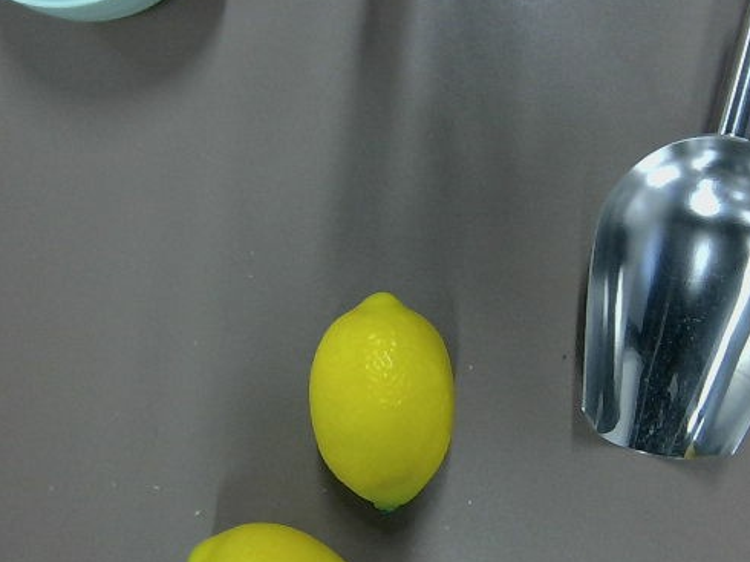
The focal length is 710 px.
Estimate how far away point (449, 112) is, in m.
0.369
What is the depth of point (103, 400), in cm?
36.4
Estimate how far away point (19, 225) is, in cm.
38.2
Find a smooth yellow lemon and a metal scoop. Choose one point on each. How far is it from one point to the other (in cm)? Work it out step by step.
Smooth yellow lemon: at (381, 385), depth ~ 28.9 cm
Metal scoop: at (712, 239), depth ~ 31.9 cm
Offset across the image ~ 16.0 cm
Depth offset = 31.9 - 28.9 = 3.0 cm
Straight-line distance = sqrt(offset across the image**2 + depth offset**2) = sqrt(16.0**2 + 3.0**2) = 16.3 cm
